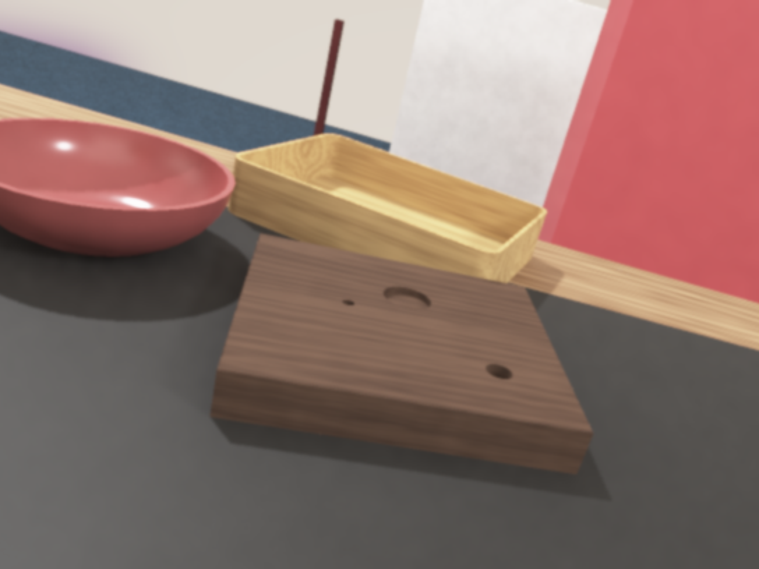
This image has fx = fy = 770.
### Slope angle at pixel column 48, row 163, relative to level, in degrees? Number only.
49

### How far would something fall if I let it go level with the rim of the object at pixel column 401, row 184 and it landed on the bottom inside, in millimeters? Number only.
29

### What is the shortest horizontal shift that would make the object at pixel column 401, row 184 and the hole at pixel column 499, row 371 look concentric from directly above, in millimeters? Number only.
188

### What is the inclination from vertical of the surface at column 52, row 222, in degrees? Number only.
24

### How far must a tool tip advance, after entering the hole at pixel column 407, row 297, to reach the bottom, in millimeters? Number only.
3

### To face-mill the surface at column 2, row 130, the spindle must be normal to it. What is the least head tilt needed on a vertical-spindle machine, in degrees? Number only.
80

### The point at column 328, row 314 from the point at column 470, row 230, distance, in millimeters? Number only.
216

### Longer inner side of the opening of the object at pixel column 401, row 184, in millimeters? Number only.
154

